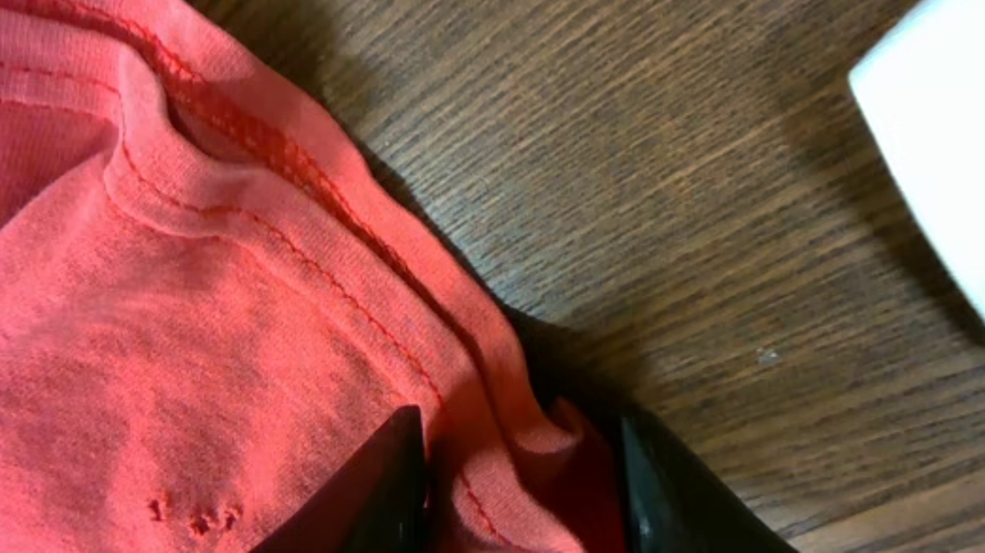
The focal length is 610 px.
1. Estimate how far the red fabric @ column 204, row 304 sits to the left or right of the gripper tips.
left 2.2 inches
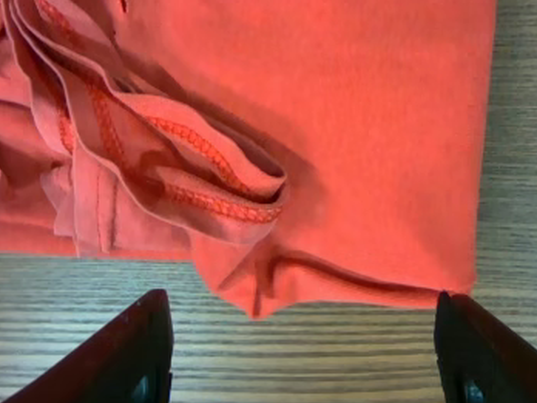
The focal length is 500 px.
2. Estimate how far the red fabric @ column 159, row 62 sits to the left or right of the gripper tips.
left 2.1 inches
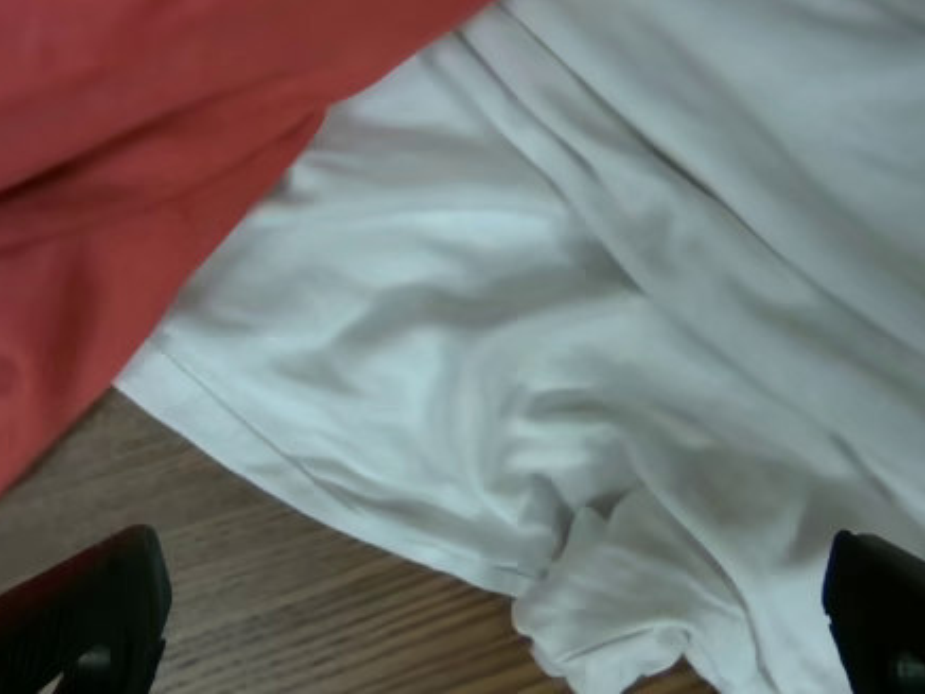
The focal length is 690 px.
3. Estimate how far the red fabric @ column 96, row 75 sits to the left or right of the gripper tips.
left 3.9 inches
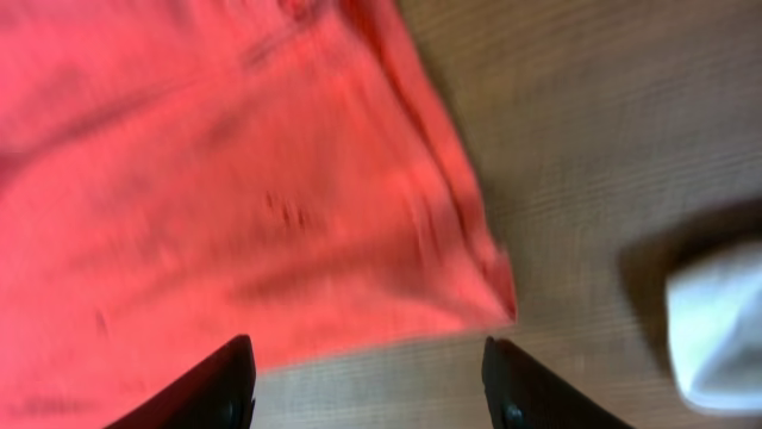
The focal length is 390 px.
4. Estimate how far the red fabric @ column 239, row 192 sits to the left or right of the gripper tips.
left 2.1 inches
